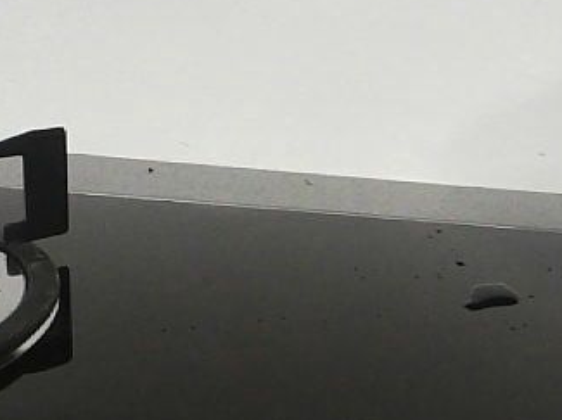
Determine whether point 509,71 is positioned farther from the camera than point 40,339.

yes

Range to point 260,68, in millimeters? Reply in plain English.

555 millimetres or so.

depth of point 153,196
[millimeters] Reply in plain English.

The camera is 511 millimetres from point 153,196.

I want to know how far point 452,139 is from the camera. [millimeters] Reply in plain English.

I'd say 564 millimetres.

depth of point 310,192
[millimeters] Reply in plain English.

I'd say 539 millimetres.

